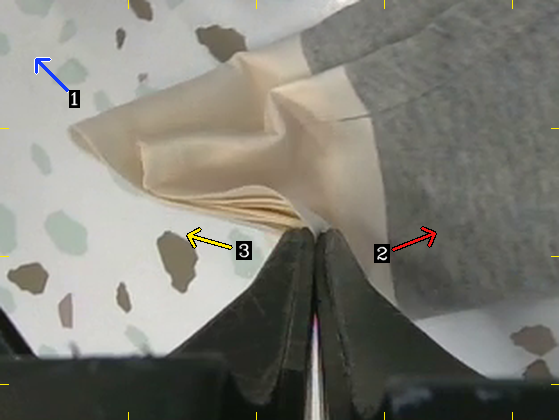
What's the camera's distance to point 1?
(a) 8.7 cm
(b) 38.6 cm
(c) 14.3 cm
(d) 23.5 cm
(d)

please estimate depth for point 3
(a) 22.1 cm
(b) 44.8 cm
(a)

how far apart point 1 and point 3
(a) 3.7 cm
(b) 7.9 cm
(b)

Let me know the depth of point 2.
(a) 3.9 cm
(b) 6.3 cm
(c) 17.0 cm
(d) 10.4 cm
(c)

